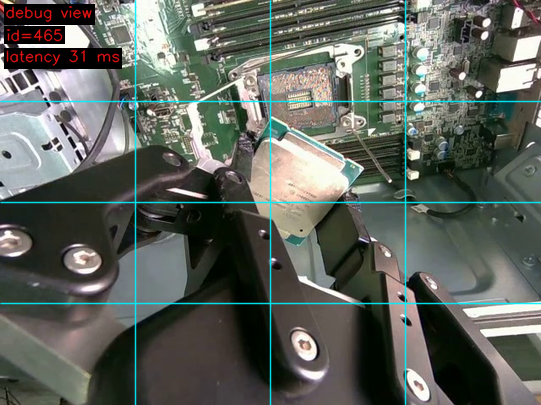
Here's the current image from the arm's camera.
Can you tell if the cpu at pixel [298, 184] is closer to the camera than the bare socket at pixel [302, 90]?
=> yes
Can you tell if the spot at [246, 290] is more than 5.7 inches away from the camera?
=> no
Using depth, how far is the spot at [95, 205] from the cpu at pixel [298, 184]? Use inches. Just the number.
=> 3.4
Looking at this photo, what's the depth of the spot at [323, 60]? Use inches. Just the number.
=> 9.8
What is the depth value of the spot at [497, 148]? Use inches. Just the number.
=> 10.4
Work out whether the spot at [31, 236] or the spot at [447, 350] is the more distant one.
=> spot at [447, 350]
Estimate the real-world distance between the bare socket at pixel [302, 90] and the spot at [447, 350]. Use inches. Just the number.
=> 8.4
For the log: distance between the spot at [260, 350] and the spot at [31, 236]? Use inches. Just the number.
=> 1.9
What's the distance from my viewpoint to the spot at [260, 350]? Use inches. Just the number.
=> 2.5
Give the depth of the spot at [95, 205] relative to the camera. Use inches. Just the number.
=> 3.0
